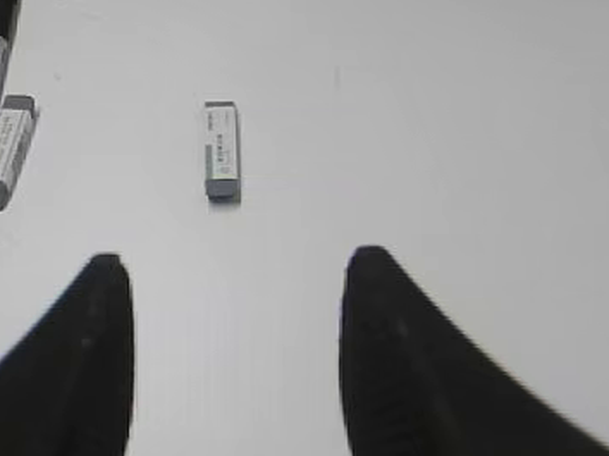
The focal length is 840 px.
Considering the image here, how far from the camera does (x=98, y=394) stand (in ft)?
0.317

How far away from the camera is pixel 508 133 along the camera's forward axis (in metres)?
0.411

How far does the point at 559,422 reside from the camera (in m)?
0.082

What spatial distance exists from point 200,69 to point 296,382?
171 mm

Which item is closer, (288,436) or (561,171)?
(288,436)

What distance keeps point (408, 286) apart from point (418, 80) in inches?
13.05

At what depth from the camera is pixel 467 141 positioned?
40.6 centimetres

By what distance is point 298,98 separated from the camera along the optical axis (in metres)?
0.416

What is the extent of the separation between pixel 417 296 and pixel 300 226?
272 mm

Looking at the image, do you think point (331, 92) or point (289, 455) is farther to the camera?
point (331, 92)

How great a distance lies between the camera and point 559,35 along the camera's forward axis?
44.7 cm

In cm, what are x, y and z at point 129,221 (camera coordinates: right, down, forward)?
(-7.8, -0.3, 37.4)

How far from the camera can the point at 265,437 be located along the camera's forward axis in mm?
327

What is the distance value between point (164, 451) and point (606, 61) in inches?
11.43

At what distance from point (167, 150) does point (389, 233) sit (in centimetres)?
11.1

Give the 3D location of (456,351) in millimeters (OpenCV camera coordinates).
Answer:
(16, 13, 93)

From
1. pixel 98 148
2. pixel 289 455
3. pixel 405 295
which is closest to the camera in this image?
pixel 405 295

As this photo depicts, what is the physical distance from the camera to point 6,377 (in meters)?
0.085

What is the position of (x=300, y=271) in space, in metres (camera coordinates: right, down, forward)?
(-0.002, 0.018, 0.365)

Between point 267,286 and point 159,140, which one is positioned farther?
point 159,140

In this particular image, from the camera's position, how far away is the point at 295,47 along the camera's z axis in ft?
1.427

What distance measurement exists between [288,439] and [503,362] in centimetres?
9.1

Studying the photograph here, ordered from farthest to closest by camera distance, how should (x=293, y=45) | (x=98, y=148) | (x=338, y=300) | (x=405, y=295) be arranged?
1. (x=293, y=45)
2. (x=98, y=148)
3. (x=338, y=300)
4. (x=405, y=295)
